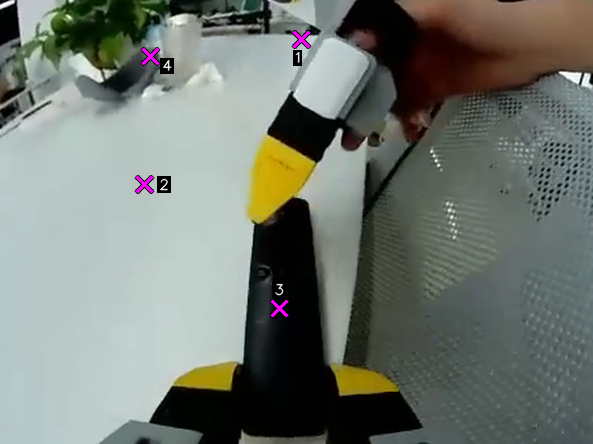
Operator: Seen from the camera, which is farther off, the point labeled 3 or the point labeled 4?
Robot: I'd go with the point labeled 4.
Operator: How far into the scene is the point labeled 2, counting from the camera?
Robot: Maybe 225 millimetres.
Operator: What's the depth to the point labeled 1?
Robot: About 966 millimetres from the camera.
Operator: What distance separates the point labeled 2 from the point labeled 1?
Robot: ~1050 millimetres
